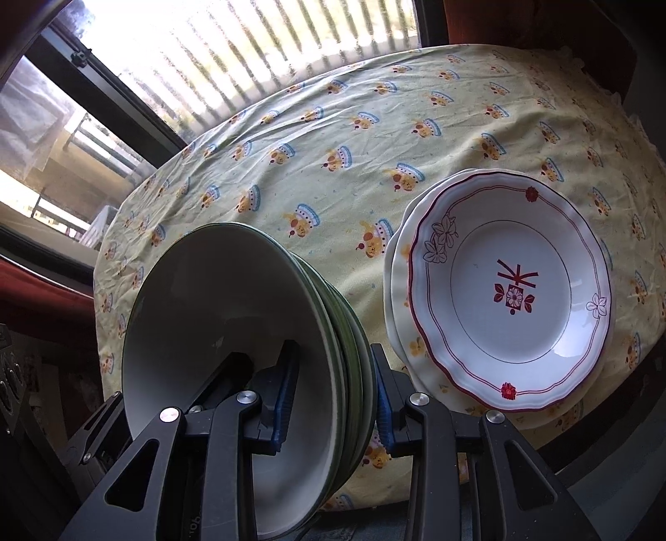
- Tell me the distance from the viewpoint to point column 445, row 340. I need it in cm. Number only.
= 14.4
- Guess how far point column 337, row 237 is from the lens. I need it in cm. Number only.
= 24.0
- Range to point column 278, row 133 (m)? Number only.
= 0.315
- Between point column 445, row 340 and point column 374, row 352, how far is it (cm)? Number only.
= 6.3
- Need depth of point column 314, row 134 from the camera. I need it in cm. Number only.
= 29.1
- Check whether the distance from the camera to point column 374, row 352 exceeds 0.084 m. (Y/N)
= Y.
